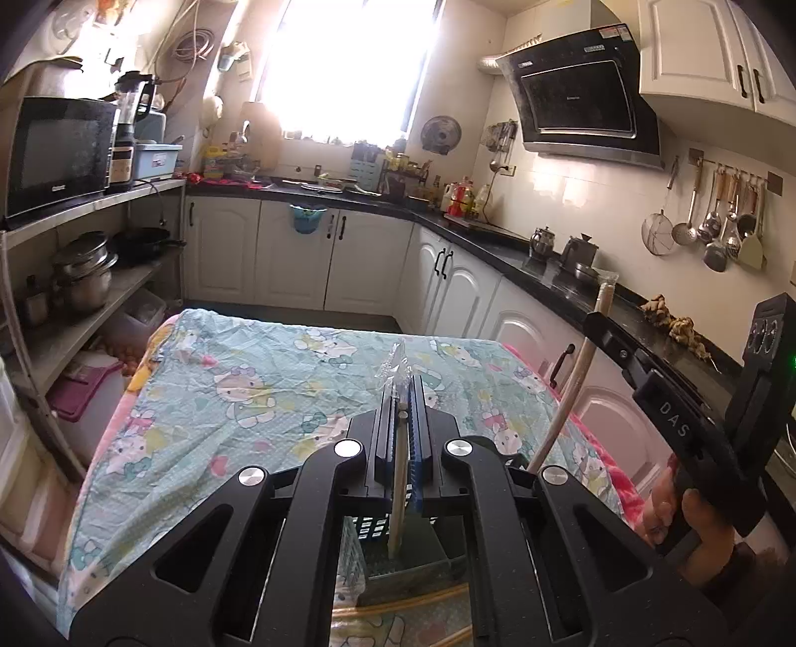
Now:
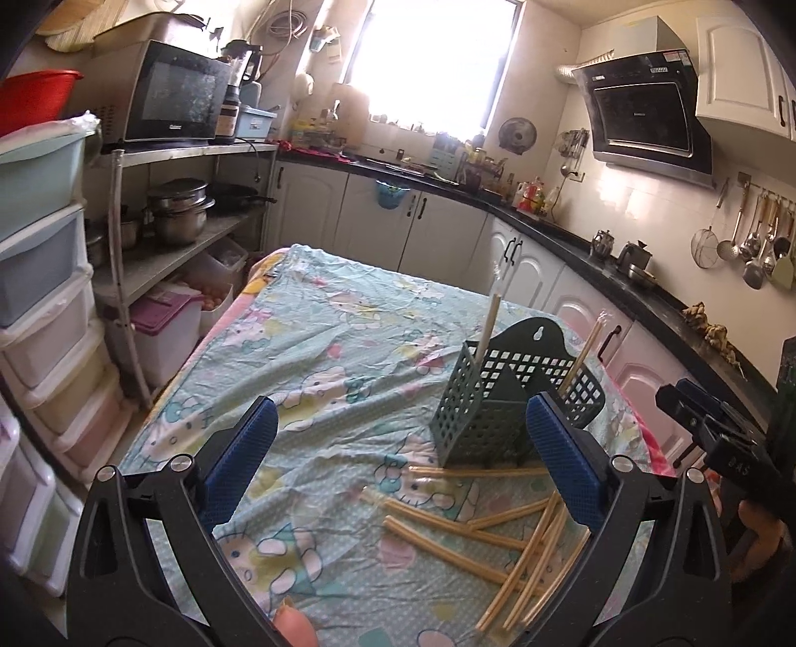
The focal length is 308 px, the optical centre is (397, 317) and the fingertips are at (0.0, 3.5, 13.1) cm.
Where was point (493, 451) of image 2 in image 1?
[415, 583]
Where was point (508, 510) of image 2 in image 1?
[443, 638]
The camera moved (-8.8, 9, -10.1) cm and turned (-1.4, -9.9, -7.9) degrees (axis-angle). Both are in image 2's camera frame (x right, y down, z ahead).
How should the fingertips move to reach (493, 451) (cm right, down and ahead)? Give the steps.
In image 1: (415, 583)
Lens distortion: too large to triangulate
Depth by eye: about 30.2 cm
Right of the camera: about 10.5 cm
Down from the camera: about 14.7 cm
Offset = (right, down, depth) - fingertips = (10.5, 14.7, 30.2) - (0.0, 3.5, 13.1) = (10.5, 11.2, 17.1) cm
Between the fingers? no
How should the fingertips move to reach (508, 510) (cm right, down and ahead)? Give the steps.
In image 1: (443, 638)
Lens distortion: too large to triangulate
Depth by eye: about 26.1 cm
Right of the camera: about 11.6 cm
Down from the camera: about 20.3 cm
Offset = (right, down, depth) - fingertips = (11.6, 20.3, 26.1) - (0.0, 3.5, 13.1) = (11.6, 16.8, 13.0) cm
Between the fingers? no
